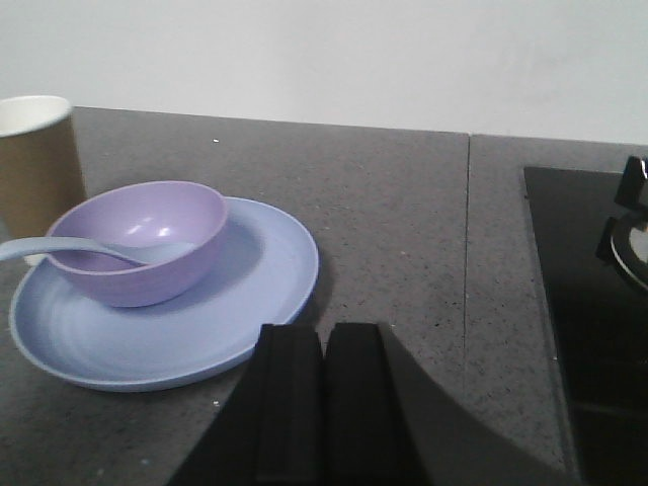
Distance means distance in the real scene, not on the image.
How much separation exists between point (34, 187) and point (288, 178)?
25.8 centimetres

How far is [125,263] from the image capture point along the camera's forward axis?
0.40 meters

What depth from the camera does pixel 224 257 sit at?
434 mm

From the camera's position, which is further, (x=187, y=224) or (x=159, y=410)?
(x=187, y=224)

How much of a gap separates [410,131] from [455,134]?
0.06 meters

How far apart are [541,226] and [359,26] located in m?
0.34

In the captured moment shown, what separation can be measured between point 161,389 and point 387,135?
47.1 cm

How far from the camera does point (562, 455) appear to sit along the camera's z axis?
0.28 meters

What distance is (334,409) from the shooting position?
86 mm

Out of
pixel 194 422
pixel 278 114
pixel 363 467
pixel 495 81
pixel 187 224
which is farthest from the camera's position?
pixel 278 114

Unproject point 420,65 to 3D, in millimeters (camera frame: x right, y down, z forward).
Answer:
(126, -208, 644)

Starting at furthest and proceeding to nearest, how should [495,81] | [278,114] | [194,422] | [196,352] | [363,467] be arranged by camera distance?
1. [278,114]
2. [495,81]
3. [196,352]
4. [194,422]
5. [363,467]

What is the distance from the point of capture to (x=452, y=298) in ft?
1.29

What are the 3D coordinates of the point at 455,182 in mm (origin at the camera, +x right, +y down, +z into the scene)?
(148, -49, 556)

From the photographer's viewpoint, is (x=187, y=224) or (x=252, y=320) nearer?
(x=252, y=320)

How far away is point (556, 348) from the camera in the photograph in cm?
34.6

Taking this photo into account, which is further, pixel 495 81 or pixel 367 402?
pixel 495 81

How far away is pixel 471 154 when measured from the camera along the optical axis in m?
0.62

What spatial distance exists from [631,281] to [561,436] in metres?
0.17

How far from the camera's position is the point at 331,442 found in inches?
3.05

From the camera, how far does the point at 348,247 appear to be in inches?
17.97

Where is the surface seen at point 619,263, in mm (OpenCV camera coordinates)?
(246, 30, 419)

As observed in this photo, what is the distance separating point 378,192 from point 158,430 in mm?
330
